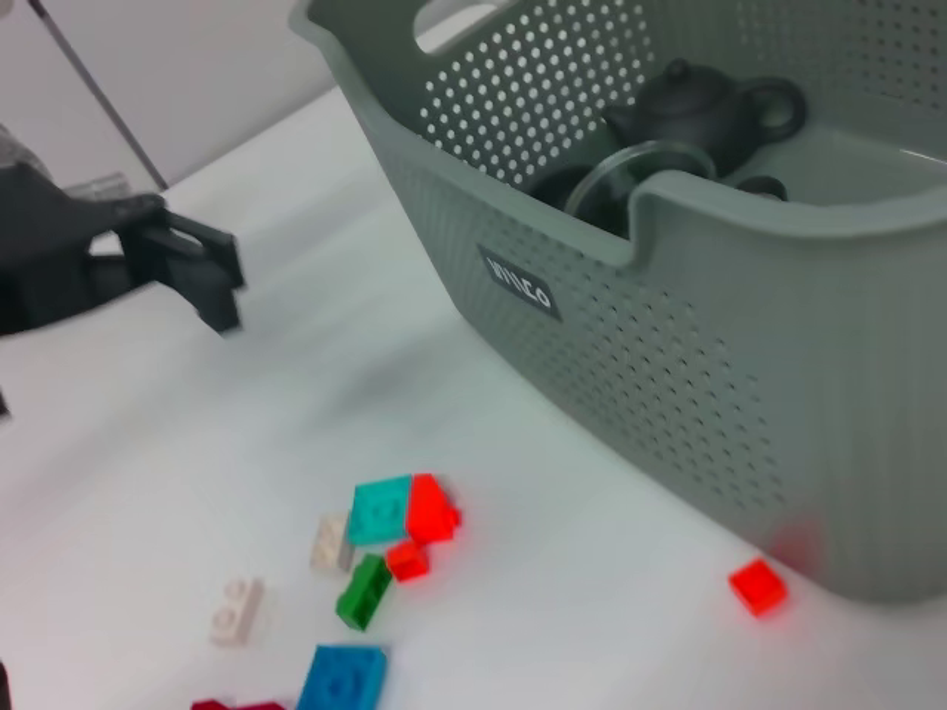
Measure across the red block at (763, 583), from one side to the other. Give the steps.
Physical size ≈ 1.6 cm
Opposite edges: (743, 600), (775, 574)
Apparent size = √((775 - 743)² + (600 - 574)²) = 41 px
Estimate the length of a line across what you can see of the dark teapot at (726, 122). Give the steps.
Physical size ≈ 9.8 cm
Opposite edges: (634, 105), (792, 135)
Apparent size = √((792 - 634)² + (135 - 105)²) = 161 px
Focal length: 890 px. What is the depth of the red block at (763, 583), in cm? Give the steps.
Depth = focal length · physical size / apparent size = 890 · 1.6 / 41 = 34.7 cm
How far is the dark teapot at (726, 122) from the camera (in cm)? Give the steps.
Depth = focal length · physical size / apparent size = 890 · 9.8 / 161 = 54.2 cm
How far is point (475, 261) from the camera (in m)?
0.421
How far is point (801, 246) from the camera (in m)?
0.211
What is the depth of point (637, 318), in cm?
30.7
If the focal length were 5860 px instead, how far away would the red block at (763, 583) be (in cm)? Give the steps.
Depth = focal length · physical size / apparent size = 5860 · 1.6 / 41 = 228.7 cm
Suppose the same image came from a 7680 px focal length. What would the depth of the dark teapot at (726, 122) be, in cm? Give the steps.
Depth = focal length · physical size / apparent size = 7680 · 9.8 / 161 = 467.5 cm
